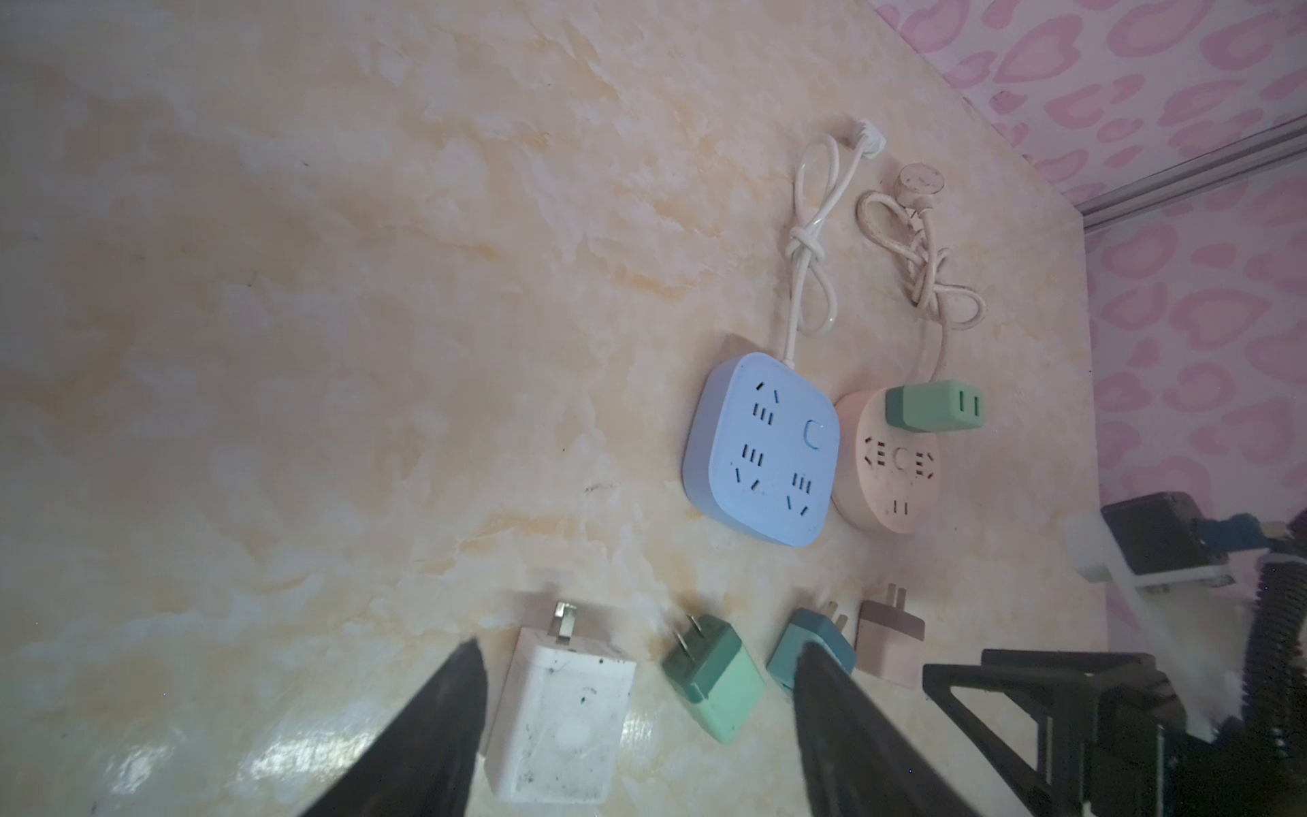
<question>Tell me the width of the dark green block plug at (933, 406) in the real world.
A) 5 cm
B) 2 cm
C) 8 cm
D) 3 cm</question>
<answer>D</answer>
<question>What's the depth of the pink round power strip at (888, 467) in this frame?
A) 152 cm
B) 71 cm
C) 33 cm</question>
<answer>C</answer>
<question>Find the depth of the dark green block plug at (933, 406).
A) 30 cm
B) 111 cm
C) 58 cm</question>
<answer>A</answer>
